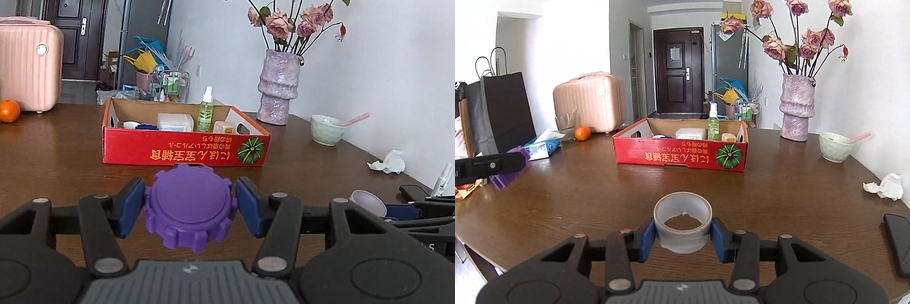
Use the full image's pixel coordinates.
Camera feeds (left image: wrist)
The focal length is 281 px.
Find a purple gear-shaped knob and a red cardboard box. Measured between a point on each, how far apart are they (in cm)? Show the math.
Purple gear-shaped knob: at (189, 209), depth ~ 12.5 cm
Red cardboard box: at (186, 154), depth ~ 51.8 cm
Difference in the image plane ~ 3.1 cm
Depth difference = 51.8 - 12.5 = 39.3 cm
Distance = sqrt(difference in the image plane**2 + depth difference**2) = sqrt(3.1**2 + 39.3**2) = 39.4 cm
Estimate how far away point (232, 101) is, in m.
1.695
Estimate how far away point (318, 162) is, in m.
0.625
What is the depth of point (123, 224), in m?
0.098
